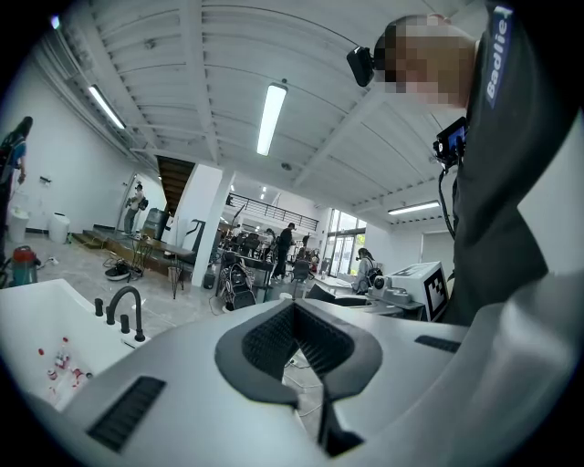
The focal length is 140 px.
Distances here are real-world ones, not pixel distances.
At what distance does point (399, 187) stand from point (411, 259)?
269.2cm

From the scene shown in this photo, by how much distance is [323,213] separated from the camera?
16.853 feet

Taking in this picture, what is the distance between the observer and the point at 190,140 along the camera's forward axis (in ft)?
7.681

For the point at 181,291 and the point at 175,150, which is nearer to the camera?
the point at 181,291

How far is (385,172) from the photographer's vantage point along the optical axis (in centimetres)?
218.9

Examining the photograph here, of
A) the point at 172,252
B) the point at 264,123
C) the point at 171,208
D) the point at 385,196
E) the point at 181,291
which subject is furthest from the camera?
the point at 171,208

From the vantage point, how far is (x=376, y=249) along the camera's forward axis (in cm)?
480.2

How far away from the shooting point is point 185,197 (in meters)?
2.799

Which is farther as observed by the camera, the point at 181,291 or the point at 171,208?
the point at 171,208

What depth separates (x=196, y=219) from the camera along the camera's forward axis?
3.257 meters

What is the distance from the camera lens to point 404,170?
6.306 feet

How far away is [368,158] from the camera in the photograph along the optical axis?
2.009 metres

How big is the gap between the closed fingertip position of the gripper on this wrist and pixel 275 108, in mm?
1839

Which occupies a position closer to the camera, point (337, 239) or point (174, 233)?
point (174, 233)

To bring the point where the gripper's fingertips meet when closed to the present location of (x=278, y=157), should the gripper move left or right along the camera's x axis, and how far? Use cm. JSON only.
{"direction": "left", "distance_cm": 30.3}

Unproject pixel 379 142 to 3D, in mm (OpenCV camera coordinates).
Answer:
(1269, -1333, 1623)

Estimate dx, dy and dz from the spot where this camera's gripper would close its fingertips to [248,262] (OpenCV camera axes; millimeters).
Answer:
(-905, 543, 2566)

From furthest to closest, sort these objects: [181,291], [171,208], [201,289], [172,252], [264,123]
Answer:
[171,208] > [201,289] > [181,291] > [172,252] > [264,123]

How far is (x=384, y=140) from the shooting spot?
1.553 meters

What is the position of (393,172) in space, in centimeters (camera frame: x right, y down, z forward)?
(186.7, -111.6, 210.3)

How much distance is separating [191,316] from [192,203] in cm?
272.1

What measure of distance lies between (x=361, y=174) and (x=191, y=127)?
3551 millimetres

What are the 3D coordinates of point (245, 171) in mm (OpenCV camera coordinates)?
(-1133, -1469, 3060)

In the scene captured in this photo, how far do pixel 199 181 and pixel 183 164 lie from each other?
0.860 meters

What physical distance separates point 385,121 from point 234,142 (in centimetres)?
244.8

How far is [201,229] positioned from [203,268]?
3.276ft

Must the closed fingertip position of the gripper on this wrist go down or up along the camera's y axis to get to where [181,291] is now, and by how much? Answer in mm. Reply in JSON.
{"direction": "down", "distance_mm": 1031}
